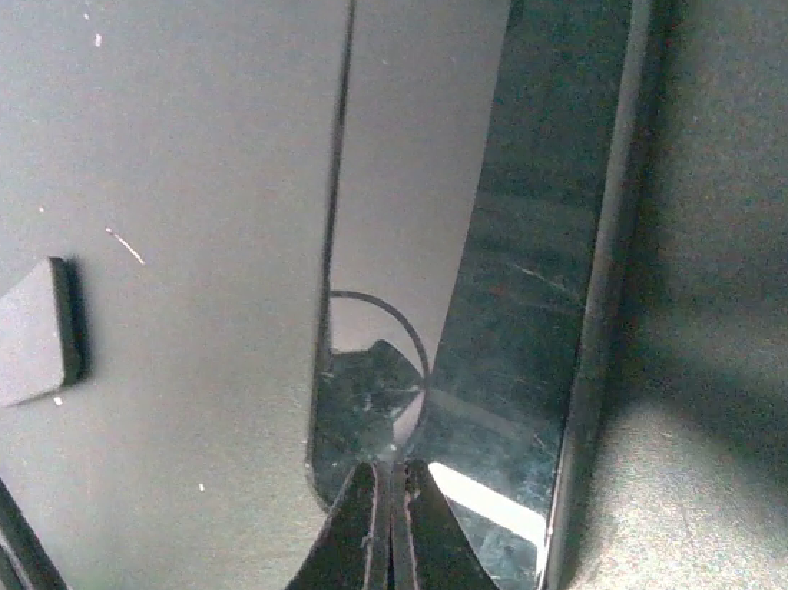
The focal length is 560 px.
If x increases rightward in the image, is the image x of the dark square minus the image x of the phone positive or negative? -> negative
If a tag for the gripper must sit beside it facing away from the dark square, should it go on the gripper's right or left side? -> right
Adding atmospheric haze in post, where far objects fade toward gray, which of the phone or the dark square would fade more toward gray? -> the dark square
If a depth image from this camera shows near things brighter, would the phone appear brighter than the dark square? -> yes
